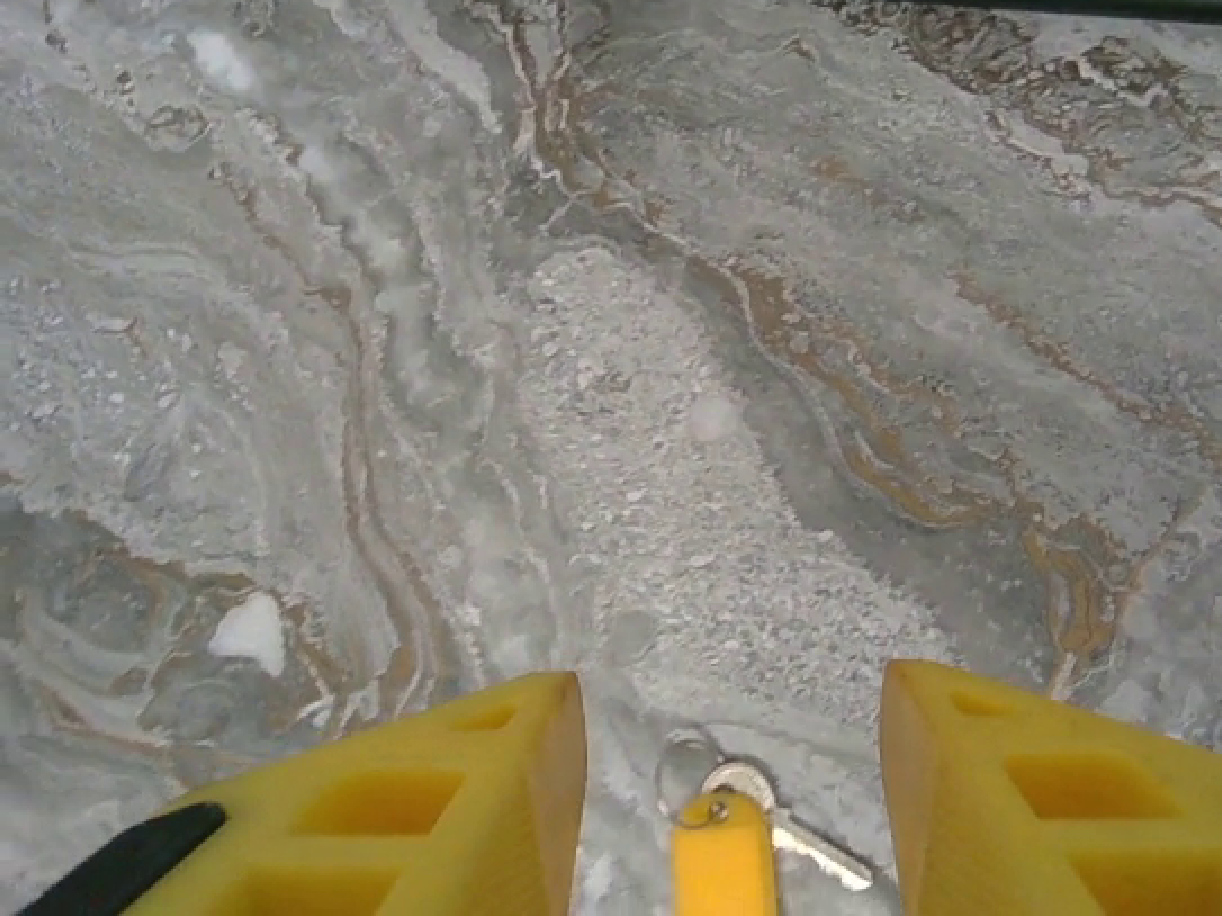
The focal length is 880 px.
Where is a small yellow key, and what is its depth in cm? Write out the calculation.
Pixel: (723, 858)
Opposite edges: (674, 854), (773, 854)
Span in the image = 773 - 674 = 99 px
Physical span ~ 2.1 cm
Distance = focal length * physical span / span in the image = 880 * 2.1 / 99 = 18.7 cm
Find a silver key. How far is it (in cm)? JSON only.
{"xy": [743, 779], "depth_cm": 19.2}
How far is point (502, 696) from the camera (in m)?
0.084
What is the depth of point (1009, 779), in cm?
6.8
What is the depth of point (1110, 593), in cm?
19.3
